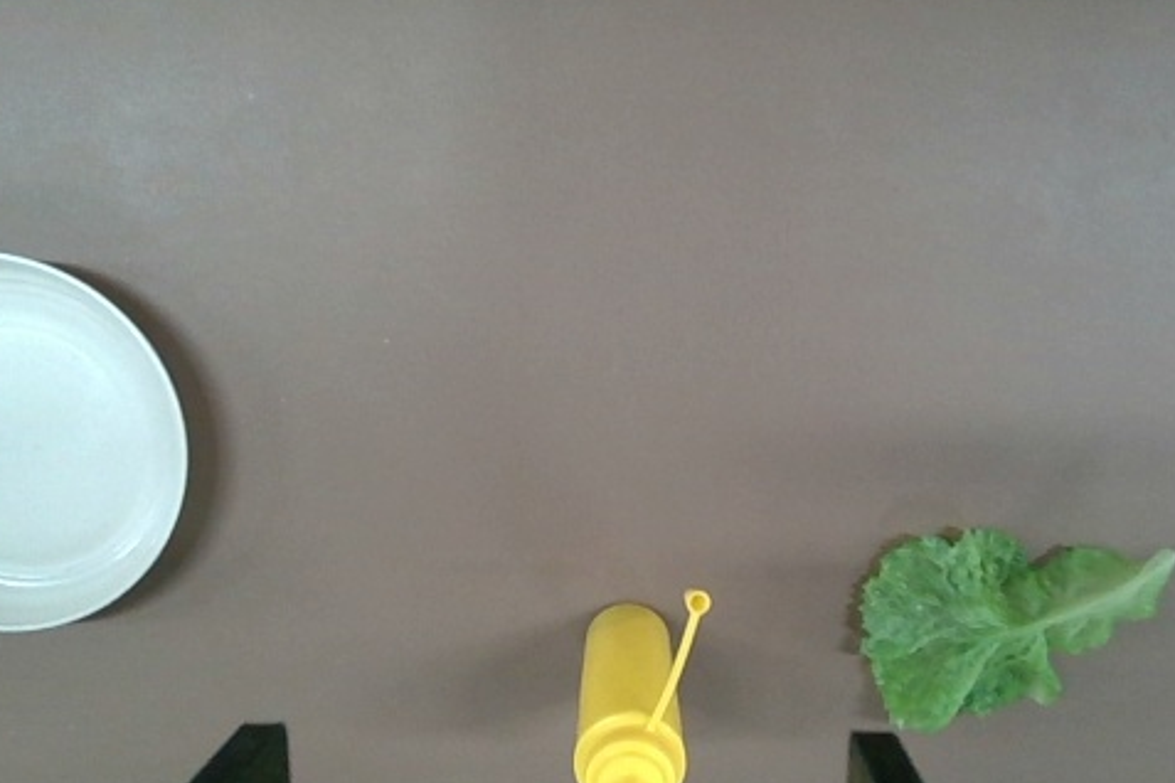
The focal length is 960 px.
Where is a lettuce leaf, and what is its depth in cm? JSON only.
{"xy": [964, 621], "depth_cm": 52.7}
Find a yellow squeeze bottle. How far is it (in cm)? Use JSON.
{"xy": [629, 757], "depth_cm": 39.5}
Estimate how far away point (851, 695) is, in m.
0.55
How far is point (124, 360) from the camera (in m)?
0.50
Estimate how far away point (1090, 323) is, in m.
0.53
